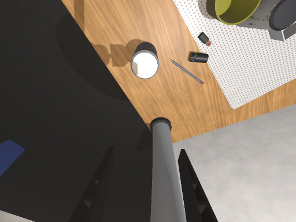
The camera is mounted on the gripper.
Say whether the arm needs to shift left or right to align with the pencil. Use a full sentence.
Answer: To center on the pencil, the arm must translate right.
How far off are the gripper fingertips from the plug? (Unit: m) Use a full sentence.
Answer: Measured from the fingertips, the plug is 0.375 meters away.
Relative to the hand, does the battery fall on the left or right? Use a full sentence.
Answer: To center on the battery, the arm must translate right.
